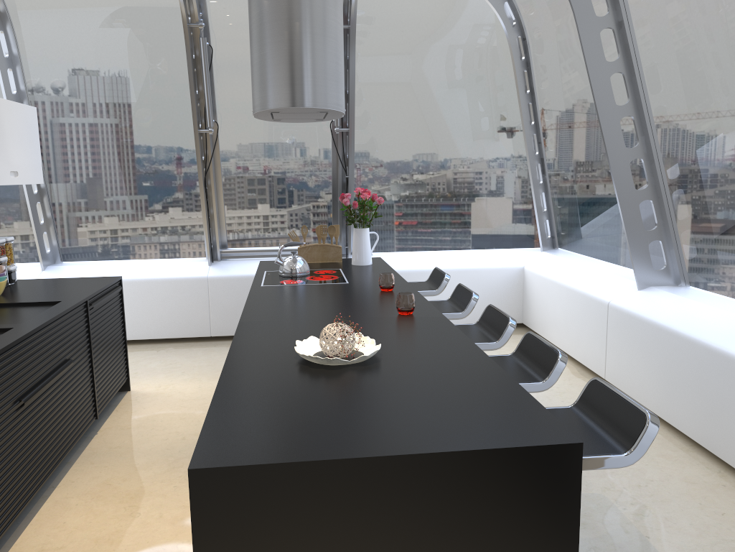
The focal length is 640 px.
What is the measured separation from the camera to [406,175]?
630 centimetres

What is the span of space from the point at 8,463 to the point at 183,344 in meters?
3.26

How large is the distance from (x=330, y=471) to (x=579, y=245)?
5.09m

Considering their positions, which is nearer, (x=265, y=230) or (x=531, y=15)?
(x=531, y=15)

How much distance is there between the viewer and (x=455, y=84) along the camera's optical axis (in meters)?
5.97

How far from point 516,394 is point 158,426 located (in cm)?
274

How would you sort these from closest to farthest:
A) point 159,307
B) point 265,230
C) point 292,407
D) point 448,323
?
1. point 292,407
2. point 448,323
3. point 159,307
4. point 265,230

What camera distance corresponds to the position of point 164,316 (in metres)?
5.95

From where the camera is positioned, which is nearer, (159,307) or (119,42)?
(119,42)

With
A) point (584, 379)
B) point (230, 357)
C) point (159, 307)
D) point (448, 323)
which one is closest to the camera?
point (230, 357)

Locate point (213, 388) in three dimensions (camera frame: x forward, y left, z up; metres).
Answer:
(4.73, 1.14, -0.83)

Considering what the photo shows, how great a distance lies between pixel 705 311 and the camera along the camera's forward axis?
3806 mm

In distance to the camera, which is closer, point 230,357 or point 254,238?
point 230,357

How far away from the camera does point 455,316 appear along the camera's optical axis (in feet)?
12.2

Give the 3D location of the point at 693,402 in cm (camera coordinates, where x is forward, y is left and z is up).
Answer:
(356, -182, -70)

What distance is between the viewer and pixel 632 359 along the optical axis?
4.21 metres

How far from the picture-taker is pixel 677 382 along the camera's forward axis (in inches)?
146

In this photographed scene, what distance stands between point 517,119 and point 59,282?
14.1 feet

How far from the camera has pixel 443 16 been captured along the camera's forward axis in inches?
222

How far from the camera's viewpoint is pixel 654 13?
12.7ft

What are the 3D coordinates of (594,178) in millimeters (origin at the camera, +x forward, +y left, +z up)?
(5368, -1916, 820)

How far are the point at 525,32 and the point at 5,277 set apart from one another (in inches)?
183

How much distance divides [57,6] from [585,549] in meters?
5.48
